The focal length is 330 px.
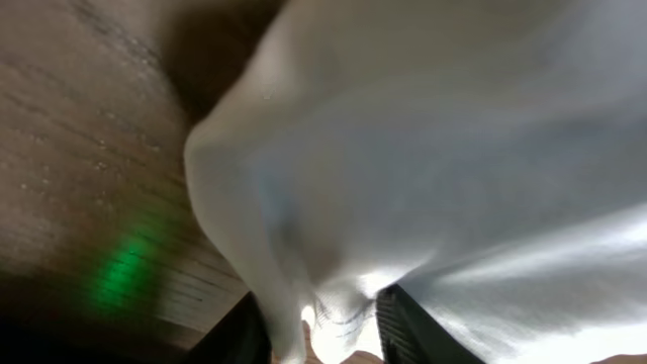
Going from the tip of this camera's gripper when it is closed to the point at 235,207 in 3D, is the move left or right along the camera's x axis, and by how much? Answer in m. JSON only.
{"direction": "left", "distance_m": 0.018}

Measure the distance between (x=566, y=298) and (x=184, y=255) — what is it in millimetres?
105

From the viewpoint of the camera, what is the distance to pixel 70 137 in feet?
0.191

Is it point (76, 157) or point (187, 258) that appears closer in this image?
point (76, 157)

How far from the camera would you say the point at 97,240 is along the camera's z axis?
79mm

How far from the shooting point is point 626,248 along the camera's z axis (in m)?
0.078

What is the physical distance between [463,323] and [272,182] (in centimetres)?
7.4

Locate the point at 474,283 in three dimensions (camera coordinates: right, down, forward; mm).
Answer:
(40, 27, 88)

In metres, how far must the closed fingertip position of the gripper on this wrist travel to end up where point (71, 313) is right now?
0.083

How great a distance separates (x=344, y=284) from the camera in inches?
3.20

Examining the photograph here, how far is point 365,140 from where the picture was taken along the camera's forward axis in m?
0.057

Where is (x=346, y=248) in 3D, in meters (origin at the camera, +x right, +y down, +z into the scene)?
(0.004, 0.015, 0.074)

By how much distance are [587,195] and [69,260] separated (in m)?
0.122

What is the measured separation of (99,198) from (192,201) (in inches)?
0.79

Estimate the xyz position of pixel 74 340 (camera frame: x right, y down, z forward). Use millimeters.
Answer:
(-92, 58, 119)

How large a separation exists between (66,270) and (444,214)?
0.098 metres

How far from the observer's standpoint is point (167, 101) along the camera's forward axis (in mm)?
54

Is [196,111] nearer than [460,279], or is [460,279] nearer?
[196,111]

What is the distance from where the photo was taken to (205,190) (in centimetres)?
6.5

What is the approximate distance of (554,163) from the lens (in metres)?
0.061

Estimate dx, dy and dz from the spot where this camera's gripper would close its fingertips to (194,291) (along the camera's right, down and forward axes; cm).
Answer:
(-3.8, -0.2, 0.1)

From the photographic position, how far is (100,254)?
82mm

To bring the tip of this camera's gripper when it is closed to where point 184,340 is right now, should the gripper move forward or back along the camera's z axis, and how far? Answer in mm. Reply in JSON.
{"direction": "forward", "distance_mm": 25}

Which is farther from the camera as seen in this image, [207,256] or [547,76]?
[207,256]

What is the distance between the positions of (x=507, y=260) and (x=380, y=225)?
3.5cm
